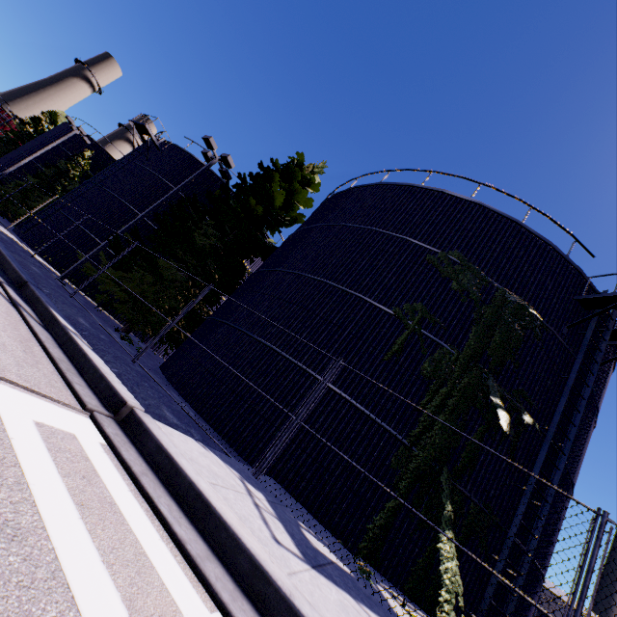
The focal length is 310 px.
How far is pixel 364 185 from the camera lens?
14867 millimetres

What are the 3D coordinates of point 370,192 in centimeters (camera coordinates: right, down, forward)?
(285, -532, 1414)

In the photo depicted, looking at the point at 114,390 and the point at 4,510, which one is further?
the point at 114,390

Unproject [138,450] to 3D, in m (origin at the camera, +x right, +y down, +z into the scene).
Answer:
(-1.87, 1.57, 3.40)

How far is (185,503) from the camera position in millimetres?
3004

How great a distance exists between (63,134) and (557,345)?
1894 inches

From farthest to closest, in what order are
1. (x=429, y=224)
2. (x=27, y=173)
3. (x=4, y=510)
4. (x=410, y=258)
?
(x=27, y=173) → (x=429, y=224) → (x=410, y=258) → (x=4, y=510)

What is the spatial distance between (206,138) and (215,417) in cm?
1424

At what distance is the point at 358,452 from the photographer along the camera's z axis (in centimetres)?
811

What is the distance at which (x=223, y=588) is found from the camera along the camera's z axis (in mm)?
2277

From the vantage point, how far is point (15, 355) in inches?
134

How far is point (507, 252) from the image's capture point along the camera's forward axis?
1105 centimetres

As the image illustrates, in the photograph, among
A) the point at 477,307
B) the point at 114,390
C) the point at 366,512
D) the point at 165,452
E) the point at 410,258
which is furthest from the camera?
the point at 410,258

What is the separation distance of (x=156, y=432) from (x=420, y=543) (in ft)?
24.4

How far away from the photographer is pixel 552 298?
35.4ft

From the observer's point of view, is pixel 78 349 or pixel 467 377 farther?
pixel 467 377

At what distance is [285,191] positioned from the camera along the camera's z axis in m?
18.9

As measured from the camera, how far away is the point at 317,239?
1334cm

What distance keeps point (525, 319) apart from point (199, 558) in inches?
442

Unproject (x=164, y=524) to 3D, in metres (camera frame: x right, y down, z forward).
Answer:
(-1.20, 1.80, 2.56)

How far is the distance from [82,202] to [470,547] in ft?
89.8

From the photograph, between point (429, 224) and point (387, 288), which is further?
point (429, 224)

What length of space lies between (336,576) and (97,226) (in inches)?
921
